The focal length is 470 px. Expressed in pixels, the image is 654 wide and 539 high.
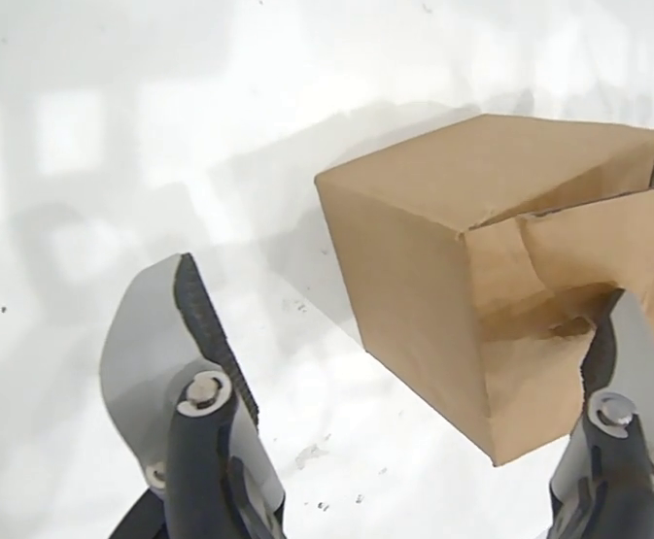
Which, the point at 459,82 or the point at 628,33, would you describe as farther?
the point at 628,33

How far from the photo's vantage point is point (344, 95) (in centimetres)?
16.1

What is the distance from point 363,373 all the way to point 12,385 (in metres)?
0.124

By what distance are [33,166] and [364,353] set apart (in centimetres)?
13.1

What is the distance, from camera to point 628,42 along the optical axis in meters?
0.210

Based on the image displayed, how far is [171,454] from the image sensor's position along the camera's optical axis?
77 millimetres

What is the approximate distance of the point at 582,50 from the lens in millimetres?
199

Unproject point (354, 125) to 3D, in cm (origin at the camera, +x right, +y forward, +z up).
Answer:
(1.0, 16.6, 5.0)

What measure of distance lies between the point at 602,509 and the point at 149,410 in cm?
7.7

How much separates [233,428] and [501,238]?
65mm

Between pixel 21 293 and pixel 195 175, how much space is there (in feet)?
0.189

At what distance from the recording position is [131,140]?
0.139 meters

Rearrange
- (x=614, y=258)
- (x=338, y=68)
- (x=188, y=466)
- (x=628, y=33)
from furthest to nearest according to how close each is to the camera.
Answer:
(x=628, y=33)
(x=338, y=68)
(x=614, y=258)
(x=188, y=466)

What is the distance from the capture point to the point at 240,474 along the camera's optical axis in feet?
0.254

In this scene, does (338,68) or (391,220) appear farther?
(338,68)

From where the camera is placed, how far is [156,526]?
84mm

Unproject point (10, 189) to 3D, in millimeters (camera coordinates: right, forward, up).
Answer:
(-80, 131, 20)

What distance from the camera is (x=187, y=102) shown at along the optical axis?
14.2 centimetres

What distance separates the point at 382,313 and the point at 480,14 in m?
0.119

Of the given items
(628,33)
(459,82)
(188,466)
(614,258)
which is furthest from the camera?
(628,33)

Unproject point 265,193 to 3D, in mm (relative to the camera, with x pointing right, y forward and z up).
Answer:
(-20, 161, 25)

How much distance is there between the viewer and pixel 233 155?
15.2 centimetres
